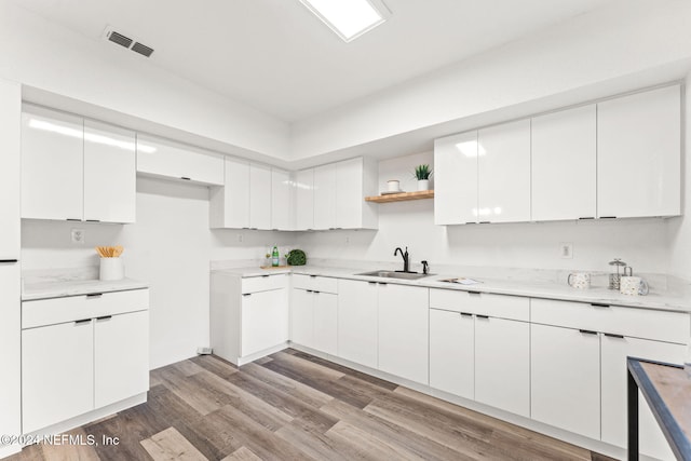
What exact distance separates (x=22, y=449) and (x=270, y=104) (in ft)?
10.7

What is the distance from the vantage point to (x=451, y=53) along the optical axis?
7.71ft

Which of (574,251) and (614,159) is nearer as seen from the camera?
(614,159)

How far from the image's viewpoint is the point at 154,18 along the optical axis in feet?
6.59

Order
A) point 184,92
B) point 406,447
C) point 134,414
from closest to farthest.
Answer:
1. point 406,447
2. point 134,414
3. point 184,92

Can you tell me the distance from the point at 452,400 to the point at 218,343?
2462 millimetres

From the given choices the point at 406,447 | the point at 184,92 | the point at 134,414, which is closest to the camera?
the point at 406,447

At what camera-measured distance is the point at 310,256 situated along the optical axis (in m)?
4.37

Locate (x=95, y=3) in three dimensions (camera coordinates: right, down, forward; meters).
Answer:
(-1.55, -1.41, 1.89)

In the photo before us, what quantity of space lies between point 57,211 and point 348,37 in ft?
8.12

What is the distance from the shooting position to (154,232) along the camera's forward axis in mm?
3105

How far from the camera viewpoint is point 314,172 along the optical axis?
391 centimetres

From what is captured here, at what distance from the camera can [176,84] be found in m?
2.68

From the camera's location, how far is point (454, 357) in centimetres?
242

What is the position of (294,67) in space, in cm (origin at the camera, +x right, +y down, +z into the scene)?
(-43, -138, 258)

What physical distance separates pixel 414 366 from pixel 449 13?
8.73ft

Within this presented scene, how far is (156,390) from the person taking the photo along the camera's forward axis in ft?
8.61

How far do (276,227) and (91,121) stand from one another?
206 centimetres

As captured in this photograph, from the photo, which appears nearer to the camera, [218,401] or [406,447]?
[406,447]

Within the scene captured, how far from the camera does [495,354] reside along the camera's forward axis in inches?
87.8

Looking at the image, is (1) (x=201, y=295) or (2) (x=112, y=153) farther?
(1) (x=201, y=295)

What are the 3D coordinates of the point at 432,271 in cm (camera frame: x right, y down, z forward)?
(92, 43, 322)

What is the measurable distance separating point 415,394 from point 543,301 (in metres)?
1.29
